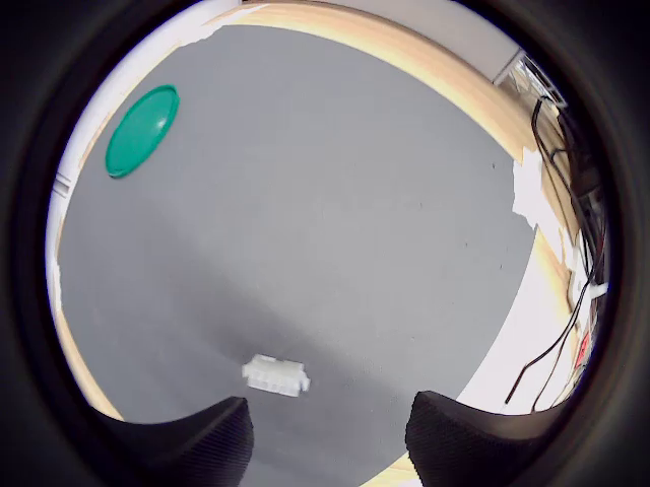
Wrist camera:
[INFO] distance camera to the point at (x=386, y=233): 0.14 m
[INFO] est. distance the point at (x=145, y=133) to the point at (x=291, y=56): 0.12 m
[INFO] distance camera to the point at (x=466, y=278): 0.14 m
